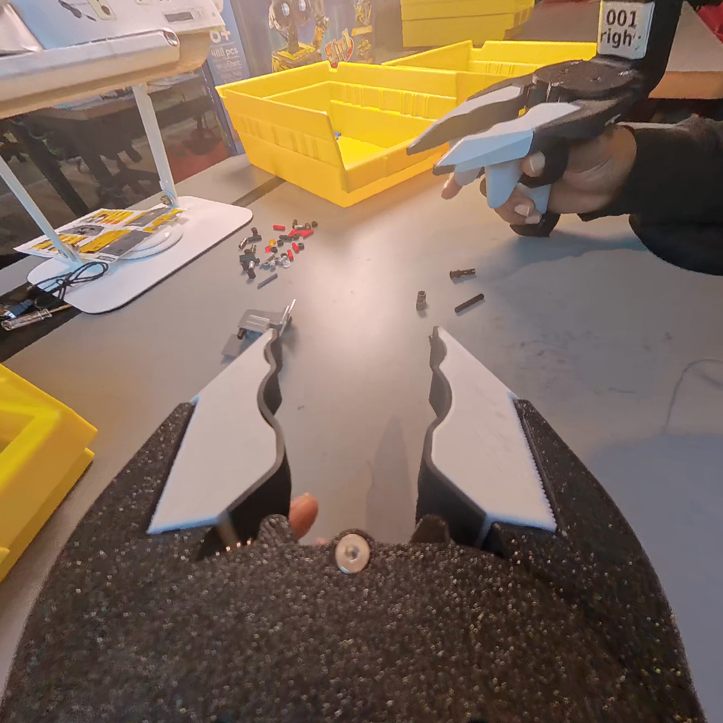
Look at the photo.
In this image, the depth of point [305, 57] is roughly 52.5 cm.
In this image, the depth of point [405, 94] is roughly 44.5 cm.
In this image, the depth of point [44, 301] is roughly 30.9 cm.
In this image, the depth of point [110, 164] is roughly 208.4 cm.
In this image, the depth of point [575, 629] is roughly 4.4 cm.
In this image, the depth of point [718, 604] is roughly 13.2 cm.
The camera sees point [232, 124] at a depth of 48.1 cm.
